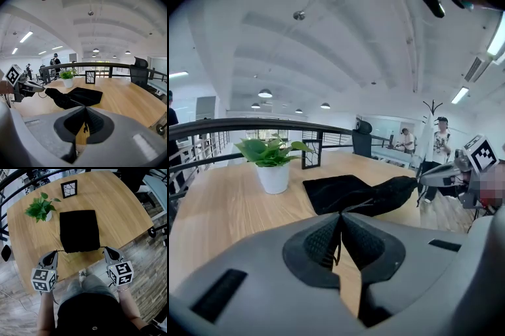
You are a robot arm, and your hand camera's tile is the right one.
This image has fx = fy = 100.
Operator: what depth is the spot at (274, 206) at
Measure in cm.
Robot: 23.6 cm.
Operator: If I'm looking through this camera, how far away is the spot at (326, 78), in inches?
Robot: 139.7 in.
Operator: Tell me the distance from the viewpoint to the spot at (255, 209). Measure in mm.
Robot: 208 mm.
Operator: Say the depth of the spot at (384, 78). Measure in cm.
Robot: 301.5 cm.
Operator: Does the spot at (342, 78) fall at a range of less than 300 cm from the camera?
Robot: No.
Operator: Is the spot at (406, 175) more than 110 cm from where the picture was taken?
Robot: No.
